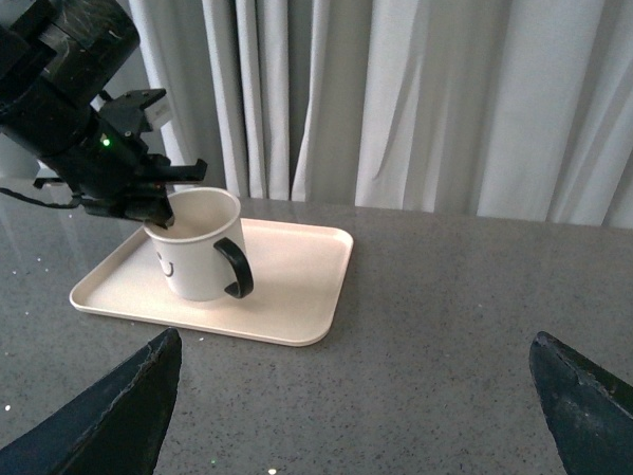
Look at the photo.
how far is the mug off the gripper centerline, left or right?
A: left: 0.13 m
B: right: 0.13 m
A
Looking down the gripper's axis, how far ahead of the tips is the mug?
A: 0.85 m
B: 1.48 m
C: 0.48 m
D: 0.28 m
D
